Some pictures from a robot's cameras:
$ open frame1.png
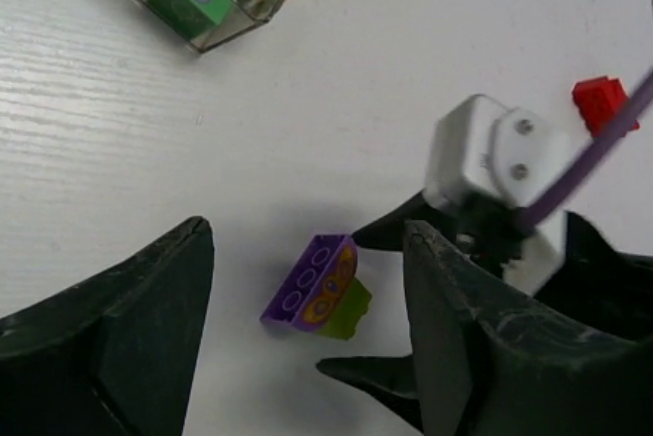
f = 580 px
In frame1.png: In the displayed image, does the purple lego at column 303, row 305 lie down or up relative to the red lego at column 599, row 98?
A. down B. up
A
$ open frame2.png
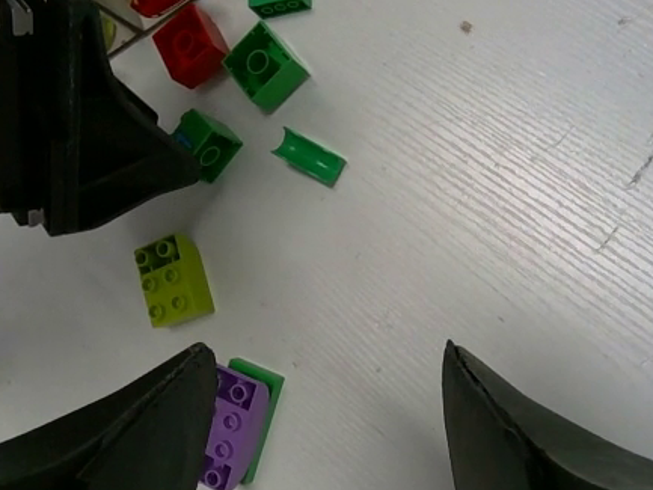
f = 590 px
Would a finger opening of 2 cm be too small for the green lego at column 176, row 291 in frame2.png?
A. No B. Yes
B
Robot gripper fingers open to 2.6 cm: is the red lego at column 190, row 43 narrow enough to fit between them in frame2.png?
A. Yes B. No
B
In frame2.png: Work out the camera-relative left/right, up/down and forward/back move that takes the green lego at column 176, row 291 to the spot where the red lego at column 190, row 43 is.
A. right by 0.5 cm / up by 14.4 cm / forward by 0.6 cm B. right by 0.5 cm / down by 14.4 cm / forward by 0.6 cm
A
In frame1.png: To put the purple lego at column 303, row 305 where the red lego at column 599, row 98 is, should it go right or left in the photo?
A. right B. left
A
